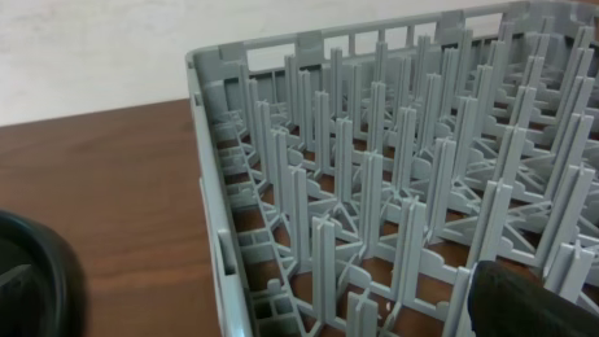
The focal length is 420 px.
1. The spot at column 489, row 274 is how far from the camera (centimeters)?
It's roughly 8.6 centimeters from the lens.
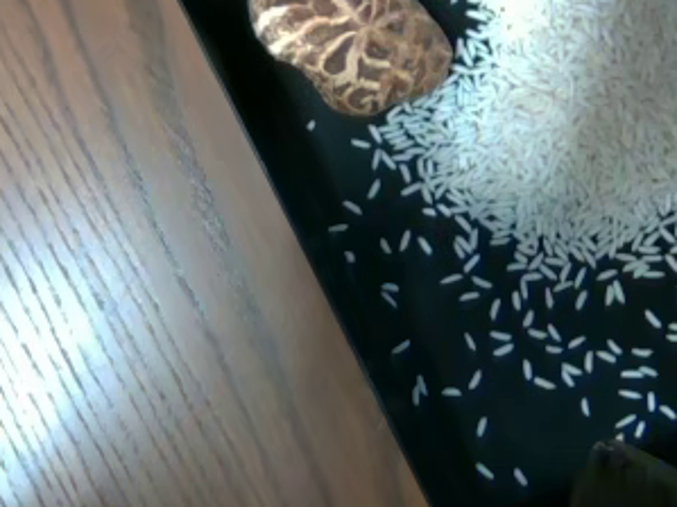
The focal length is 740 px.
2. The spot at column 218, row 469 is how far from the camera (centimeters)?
It's roughly 25.0 centimeters from the lens.
